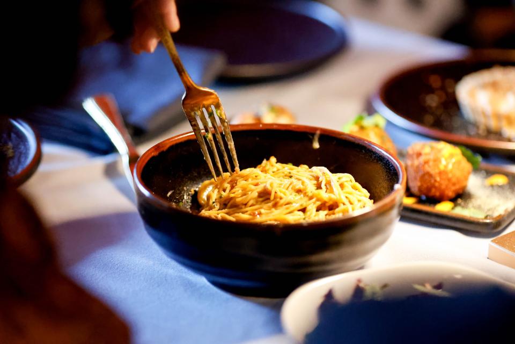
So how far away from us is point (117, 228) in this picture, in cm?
54.6 cm
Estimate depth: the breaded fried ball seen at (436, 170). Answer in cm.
54.0 cm
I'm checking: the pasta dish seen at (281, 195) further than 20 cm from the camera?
Yep
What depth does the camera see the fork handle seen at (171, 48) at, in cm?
52.2 cm
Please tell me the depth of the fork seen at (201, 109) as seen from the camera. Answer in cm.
51.5 cm
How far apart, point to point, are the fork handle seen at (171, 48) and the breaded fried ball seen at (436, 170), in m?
0.194 m
